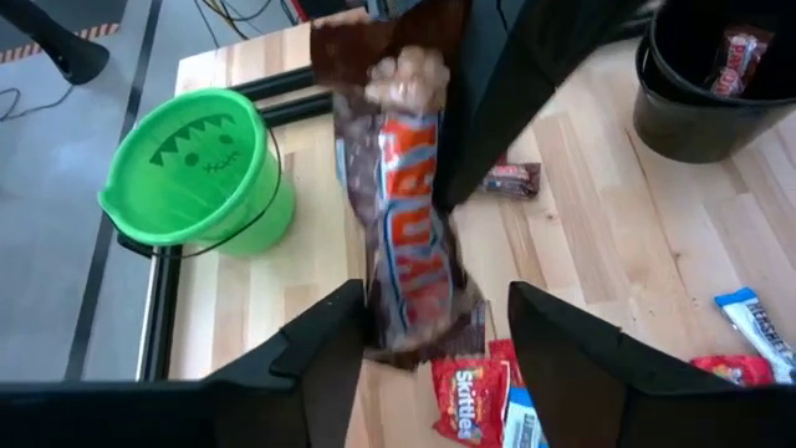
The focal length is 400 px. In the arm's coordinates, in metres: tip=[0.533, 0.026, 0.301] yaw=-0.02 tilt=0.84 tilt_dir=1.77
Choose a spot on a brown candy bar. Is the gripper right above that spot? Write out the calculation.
Brown candy bar: pixel (411, 224)
Spot straight below the gripper: (438, 298)
Error right in the picture ≈ 0.000 m
Error up in the picture ≈ 0.007 m
Picture right, in the arm's axes = (cos(yaw), sin(yaw)) = (cos(-0.02), sin(-0.02)) = (1.000, -0.020)
Picture up, in the arm's axes = (-sin(yaw), cos(yaw)) = (0.020, 1.000)
Move = error right · picture right + error up · picture up = 0.000 · (1.000, -0.020) + 0.007 · (0.020, 1.000) = (0.000, 0.007) m
Target = tip + move = (0.533, 0.026) + (0.000, 0.007) = (0.533, 0.033) m
Length of the move = √(0.000² + 0.007²) = 0.007 m
Lined up (within 0.02 m)? 0.007 < 0.02, so yes
